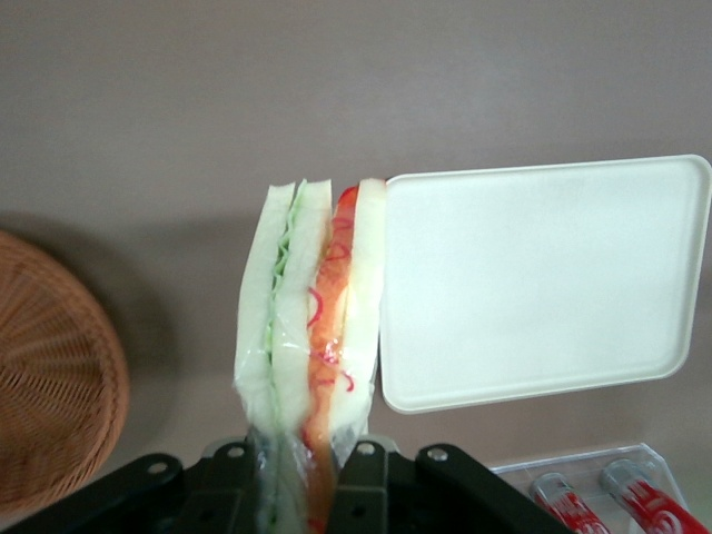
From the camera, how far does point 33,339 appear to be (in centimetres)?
41.5

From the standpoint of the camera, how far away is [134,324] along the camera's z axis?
0.441 m

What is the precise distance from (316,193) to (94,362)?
0.371 meters

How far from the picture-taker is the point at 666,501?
505 millimetres

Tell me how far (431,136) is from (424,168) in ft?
0.106

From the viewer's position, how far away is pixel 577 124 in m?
0.450

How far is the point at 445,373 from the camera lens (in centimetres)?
50.1

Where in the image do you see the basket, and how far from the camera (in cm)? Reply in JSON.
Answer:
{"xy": [50, 378], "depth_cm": 42.7}

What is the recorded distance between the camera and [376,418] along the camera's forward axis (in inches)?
19.91

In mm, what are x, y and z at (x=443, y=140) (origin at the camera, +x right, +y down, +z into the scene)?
(85, -134, 437)

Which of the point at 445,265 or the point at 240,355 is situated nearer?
the point at 240,355

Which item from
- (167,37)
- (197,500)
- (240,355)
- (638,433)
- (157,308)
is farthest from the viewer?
(638,433)

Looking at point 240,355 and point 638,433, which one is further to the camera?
point 638,433

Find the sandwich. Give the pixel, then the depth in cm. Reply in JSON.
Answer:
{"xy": [315, 334], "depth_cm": 14.1}

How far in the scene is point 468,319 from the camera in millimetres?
488

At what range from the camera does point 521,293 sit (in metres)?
0.488

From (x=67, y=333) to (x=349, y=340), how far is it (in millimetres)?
397

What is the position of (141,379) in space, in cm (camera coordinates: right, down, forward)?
(-23.1, 11.4, 45.7)

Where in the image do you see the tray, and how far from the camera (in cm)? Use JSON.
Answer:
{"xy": [545, 278], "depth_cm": 48.8}

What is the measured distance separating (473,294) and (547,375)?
0.485 ft
